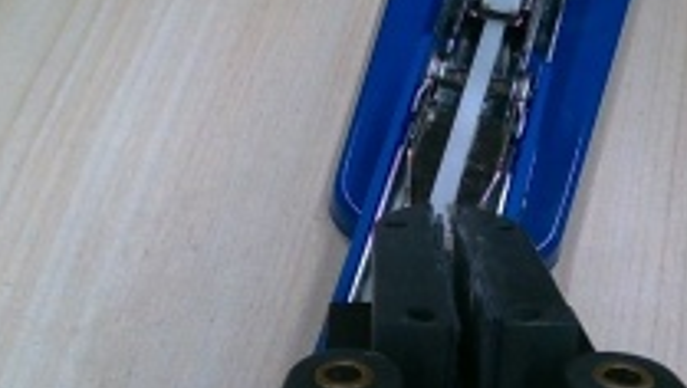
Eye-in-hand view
How far away from the viewer does pixel (287, 116) sit? [mm] Digits only. -> 169
So how far away from us is pixel (218, 87) in this picture? [mm] Digits only. -> 174
Does pixel (369, 386) sit beyond the 50 mm mark from the camera? Yes or no? -> yes
What is the distance between pixel (218, 87) and pixel (330, 126), measured point to point? [mm] Digits only. -> 29
Pixel (534, 376) — depth? [mm] Digits only. -> 77
